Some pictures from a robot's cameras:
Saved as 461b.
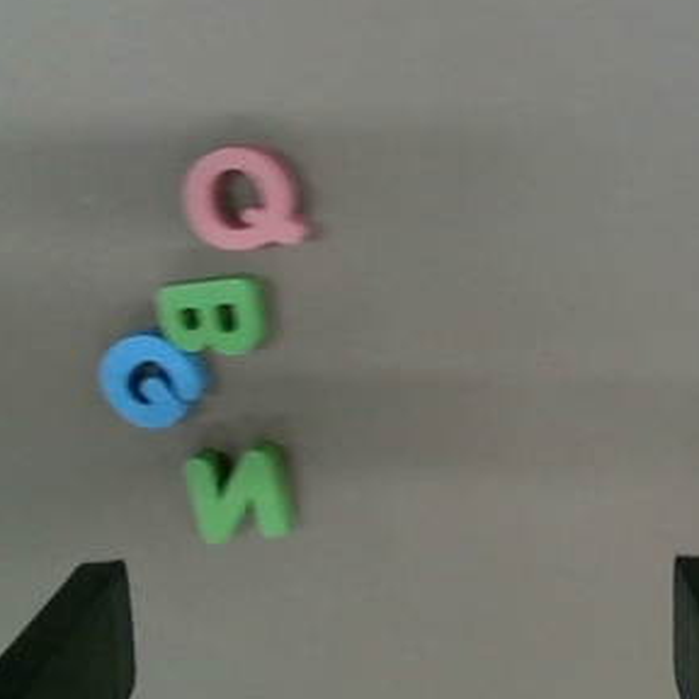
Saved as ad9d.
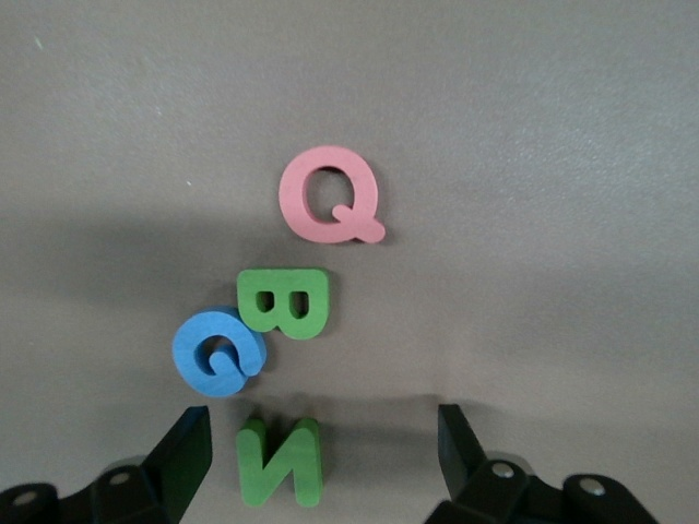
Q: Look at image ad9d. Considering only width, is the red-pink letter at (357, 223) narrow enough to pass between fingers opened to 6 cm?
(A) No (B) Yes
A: (B) Yes
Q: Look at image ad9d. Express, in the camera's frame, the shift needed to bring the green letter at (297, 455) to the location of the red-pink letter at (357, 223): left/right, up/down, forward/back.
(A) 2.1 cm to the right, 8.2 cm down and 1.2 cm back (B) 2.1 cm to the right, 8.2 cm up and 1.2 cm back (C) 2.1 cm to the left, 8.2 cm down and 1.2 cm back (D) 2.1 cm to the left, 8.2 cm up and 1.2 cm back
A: (B) 2.1 cm to the right, 8.2 cm up and 1.2 cm back
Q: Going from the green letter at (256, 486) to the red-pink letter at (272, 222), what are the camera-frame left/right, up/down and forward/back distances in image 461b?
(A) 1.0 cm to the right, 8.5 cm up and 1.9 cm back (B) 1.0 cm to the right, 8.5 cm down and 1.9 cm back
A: (A) 1.0 cm to the right, 8.5 cm up and 1.9 cm back
